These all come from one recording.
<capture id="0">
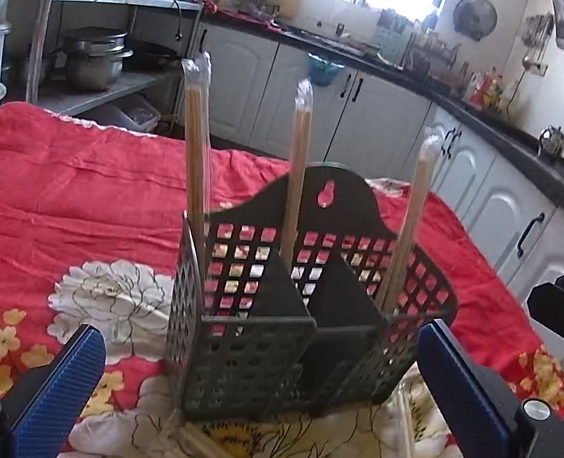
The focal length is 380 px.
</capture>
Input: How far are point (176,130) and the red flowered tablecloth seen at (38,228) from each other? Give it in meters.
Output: About 1.77 m.
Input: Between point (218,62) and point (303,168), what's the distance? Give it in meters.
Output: About 1.81 m.
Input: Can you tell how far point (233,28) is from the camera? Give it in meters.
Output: About 1.71 m.
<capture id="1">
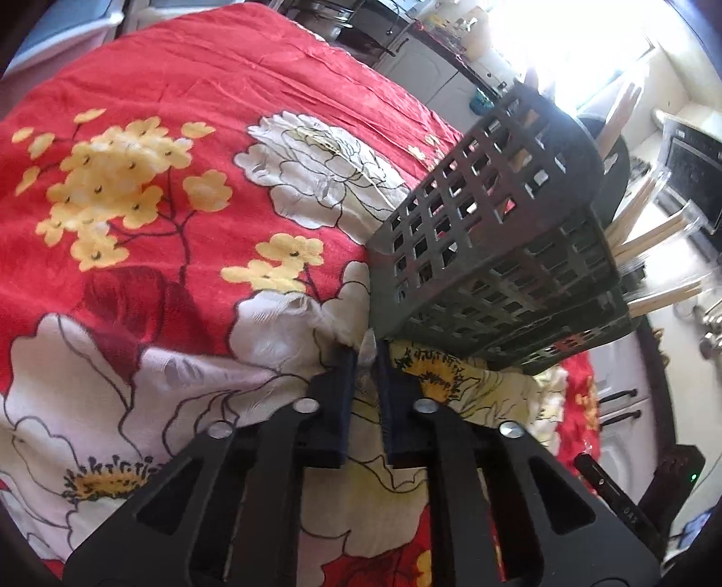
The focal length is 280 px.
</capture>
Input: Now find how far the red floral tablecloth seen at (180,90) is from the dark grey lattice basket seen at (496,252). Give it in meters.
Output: About 0.20 m.
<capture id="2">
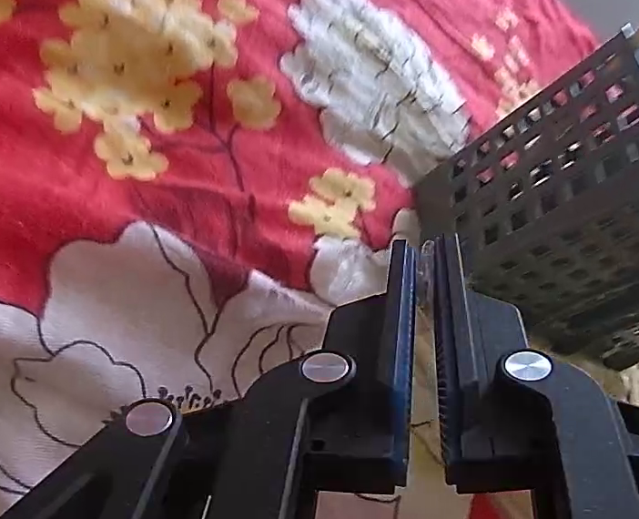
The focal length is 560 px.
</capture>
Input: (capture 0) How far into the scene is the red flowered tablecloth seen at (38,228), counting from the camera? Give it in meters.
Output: About 0.31 m.
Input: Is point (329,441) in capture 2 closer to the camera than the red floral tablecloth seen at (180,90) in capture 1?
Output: Yep.
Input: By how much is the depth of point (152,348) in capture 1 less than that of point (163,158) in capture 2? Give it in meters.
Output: 0.12 m.
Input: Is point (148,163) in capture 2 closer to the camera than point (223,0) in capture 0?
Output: Yep.
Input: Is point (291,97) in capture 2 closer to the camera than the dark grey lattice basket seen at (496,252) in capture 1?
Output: Nope.
